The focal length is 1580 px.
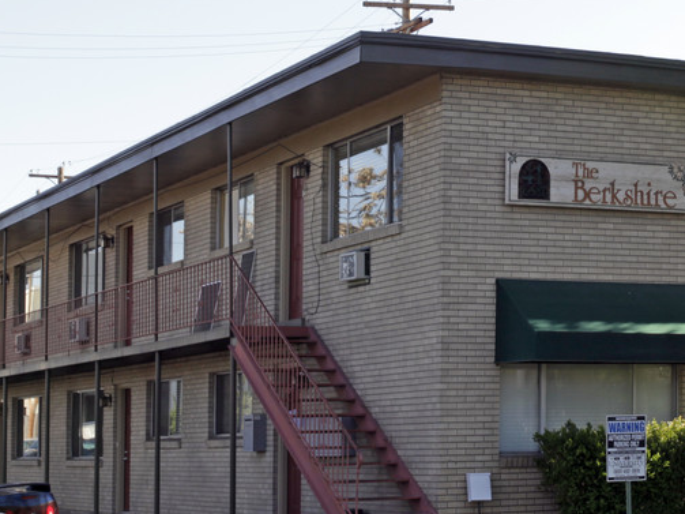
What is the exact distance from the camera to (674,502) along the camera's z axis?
1759 cm

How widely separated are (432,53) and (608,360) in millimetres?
4064

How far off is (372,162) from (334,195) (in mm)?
1251

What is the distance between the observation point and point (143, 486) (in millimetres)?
28251

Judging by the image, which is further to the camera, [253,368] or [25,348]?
[25,348]

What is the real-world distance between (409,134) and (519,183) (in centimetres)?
158

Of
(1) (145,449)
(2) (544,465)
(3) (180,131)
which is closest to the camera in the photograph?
(2) (544,465)

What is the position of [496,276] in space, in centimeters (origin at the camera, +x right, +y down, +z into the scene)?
(182, 23, 1858)

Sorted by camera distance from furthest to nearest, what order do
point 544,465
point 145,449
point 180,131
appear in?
point 145,449 > point 180,131 > point 544,465

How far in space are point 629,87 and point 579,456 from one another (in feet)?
15.2

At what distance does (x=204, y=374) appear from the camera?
25097 mm

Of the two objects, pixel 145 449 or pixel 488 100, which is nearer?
pixel 488 100

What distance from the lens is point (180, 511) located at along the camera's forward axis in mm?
25727

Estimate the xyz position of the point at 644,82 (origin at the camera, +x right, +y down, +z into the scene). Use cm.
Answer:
(370, -213, 1907)

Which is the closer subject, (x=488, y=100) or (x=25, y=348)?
(x=488, y=100)

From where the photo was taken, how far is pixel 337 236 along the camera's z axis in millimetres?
21530

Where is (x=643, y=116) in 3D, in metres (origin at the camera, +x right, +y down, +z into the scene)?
(3.72, -1.74, 19.29)

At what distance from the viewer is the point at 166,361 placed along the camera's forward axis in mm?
26386

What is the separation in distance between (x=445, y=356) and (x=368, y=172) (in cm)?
342

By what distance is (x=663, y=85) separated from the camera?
19175 mm

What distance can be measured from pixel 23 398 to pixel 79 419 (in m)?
4.10

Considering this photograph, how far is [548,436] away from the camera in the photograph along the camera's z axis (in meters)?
18.1

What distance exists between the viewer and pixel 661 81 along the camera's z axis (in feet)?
62.7
